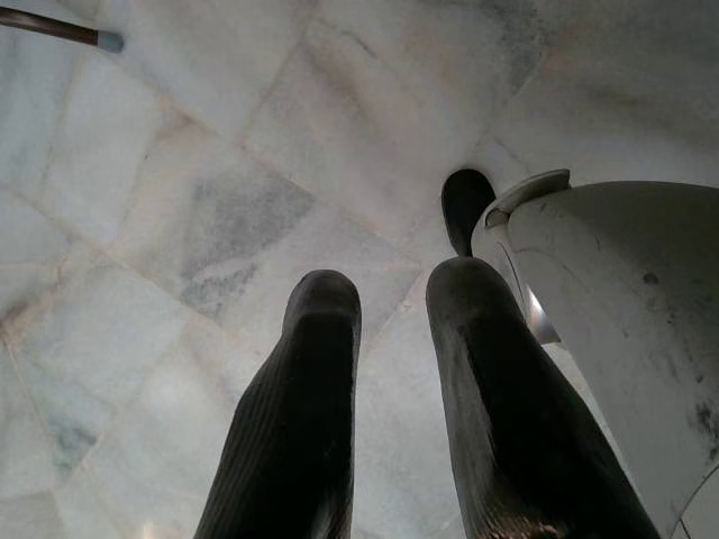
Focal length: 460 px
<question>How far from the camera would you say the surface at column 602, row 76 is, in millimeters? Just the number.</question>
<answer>564</answer>
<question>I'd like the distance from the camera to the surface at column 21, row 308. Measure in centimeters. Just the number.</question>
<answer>74.8</answer>
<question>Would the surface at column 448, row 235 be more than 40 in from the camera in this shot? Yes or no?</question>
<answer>No.</answer>
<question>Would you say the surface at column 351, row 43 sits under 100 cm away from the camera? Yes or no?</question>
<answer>Yes.</answer>
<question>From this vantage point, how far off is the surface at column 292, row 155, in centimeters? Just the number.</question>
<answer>63.5</answer>
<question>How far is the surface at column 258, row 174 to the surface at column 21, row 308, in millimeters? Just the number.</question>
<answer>476</answer>
